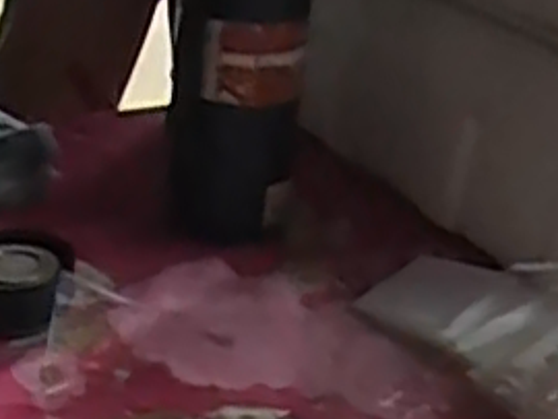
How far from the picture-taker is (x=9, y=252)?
61.7 cm

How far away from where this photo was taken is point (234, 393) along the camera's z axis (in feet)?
1.923

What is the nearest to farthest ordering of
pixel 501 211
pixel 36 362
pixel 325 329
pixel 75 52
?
pixel 36 362 → pixel 325 329 → pixel 501 211 → pixel 75 52

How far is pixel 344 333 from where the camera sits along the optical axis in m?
0.635

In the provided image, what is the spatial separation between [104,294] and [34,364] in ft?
0.236

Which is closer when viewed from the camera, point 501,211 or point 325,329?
point 325,329

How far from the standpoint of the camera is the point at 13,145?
2.250 feet

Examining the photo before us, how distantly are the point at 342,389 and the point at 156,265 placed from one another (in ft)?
0.475

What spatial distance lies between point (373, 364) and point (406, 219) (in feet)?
0.391

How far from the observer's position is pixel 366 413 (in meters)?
0.578

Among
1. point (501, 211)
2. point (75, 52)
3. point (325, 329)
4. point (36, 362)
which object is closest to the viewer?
point (36, 362)

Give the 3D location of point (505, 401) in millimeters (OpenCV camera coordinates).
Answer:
(110, 93, 577)

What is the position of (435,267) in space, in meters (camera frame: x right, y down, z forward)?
(0.089, 0.033, 0.675)

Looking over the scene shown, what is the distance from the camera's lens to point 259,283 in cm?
67.3

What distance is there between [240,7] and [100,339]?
19.0 centimetres

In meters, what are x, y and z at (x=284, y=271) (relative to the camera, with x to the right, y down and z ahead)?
(0.003, 0.036, 0.683)

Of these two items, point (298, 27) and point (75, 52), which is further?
point (75, 52)

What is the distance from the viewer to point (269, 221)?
2.321 ft

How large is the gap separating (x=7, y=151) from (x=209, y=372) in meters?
0.192

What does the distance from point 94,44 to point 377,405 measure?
694 millimetres

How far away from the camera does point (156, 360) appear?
1.949 ft

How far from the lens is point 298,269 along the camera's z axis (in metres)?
0.683
